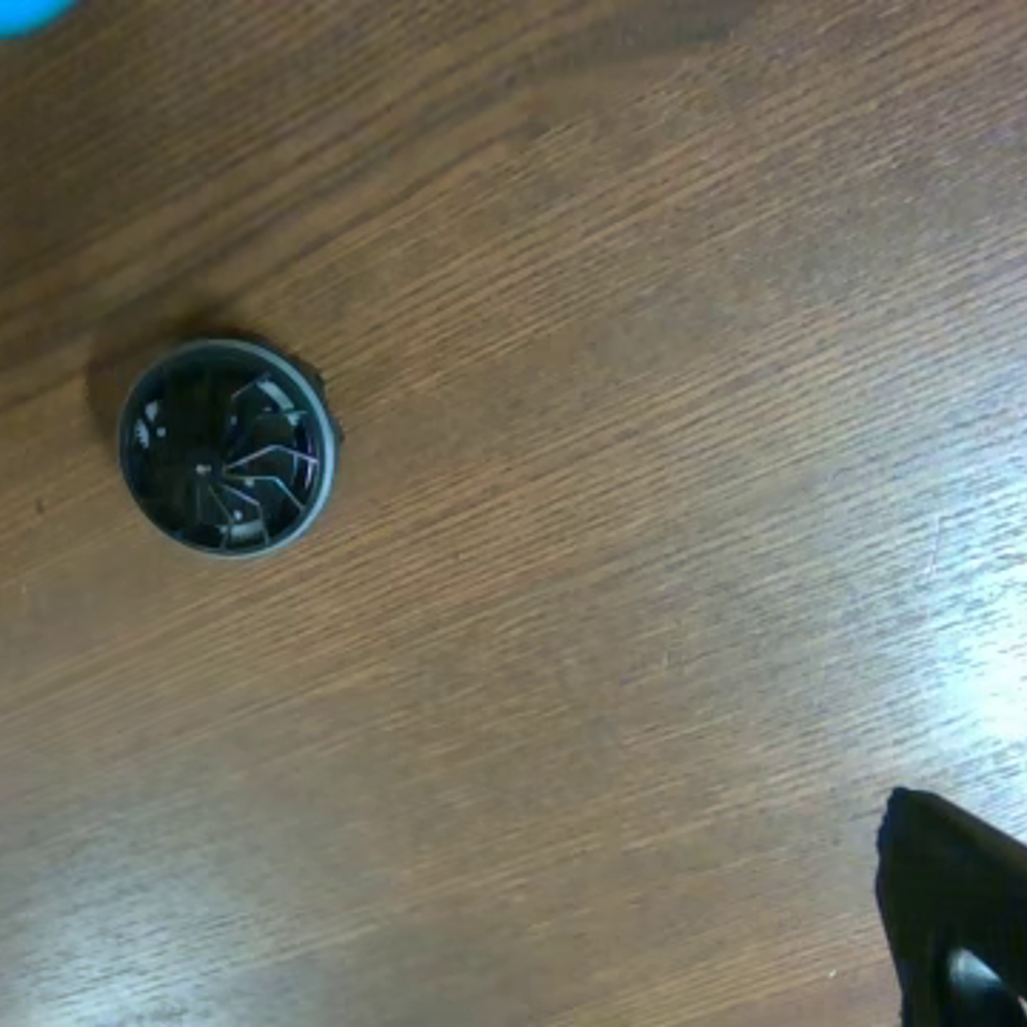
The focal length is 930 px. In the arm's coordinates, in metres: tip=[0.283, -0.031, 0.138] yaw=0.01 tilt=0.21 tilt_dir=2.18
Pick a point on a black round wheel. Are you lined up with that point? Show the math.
Black round wheel: pixel (229, 440)
Where the gripper would land: (457, 503)
Gap right in the image ~ -0.052 m
Gap up in the image ~ 0.020 m
Image right, in the arm's axes = (cos(yaw), sin(yaw)) = (cos(0.01), sin(0.01)) = (1.000, 0.010)
Image up, in the arm's axes = (-sin(yaw), cos(yaw)) = (-0.010, 1.000)
Move = gap right * image right + gap up * image up = -0.052 * (1.000, 0.010) + 0.020 * (-0.010, 1.000) = (-0.052, 0.019) m
New position = tip + move = (0.283, -0.031) + (-0.052, 0.019) = (0.231, -0.012) m
Distance to move = sqrt((-0.052)**2 + 0.019**2) = 0.055 m
Lined up (within 0.02 m)? 0.055 >= 0.02, so no
